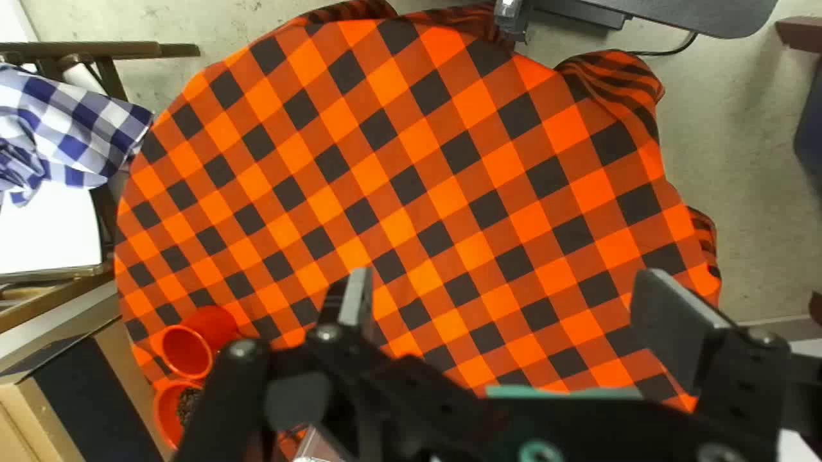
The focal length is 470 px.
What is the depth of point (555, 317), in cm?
62.7
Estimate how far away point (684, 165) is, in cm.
121.2
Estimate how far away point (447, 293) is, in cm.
65.5
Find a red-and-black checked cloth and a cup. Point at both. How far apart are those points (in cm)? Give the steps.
Red-and-black checked cloth: at (377, 145), depth: about 60.3 cm
Cup: at (192, 339), depth: about 75.4 cm
Difference in the image plane: about 41.7 cm
Depth difference = 75.4 - 60.3 = 15.1 cm
Distance = sqrt(difference in the image plane^2 + depth difference^2) = sqrt(41.7^2 + 15.1^2) = 44.3 cm
